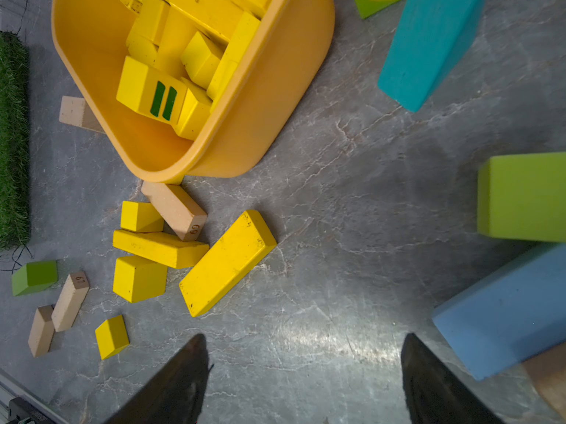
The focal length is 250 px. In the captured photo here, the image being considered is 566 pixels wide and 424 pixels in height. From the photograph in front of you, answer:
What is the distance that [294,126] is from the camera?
0.566 ft

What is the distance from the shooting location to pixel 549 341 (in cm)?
9.0

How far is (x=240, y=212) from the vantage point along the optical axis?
19.7 cm

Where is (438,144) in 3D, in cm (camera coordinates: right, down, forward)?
(8.3, -3.3, 12.5)

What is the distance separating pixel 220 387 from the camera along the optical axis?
203 millimetres

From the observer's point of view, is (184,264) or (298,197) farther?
(184,264)

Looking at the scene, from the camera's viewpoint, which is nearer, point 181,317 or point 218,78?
point 218,78

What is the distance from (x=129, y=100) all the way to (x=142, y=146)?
0.028 metres

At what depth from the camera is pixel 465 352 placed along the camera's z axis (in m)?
0.105

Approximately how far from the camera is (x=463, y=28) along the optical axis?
9.9cm

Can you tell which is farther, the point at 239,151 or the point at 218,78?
the point at 218,78

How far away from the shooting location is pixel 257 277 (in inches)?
7.33

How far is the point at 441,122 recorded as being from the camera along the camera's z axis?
12.5cm

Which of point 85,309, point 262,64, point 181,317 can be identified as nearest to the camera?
point 262,64

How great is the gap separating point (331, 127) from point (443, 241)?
0.296ft

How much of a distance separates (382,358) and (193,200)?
0.184 metres

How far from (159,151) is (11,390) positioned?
22.02 inches

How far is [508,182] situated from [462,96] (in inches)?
2.20

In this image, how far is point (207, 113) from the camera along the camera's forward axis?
0.609 feet

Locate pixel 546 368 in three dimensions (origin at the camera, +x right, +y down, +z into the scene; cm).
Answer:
(9.8, 5.4, 8.5)

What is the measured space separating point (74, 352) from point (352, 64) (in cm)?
44.2

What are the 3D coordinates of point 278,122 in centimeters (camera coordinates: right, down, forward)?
(-0.2, -5.4, 16.0)

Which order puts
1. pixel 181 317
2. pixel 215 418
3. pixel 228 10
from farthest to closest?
pixel 181 317 > pixel 215 418 > pixel 228 10
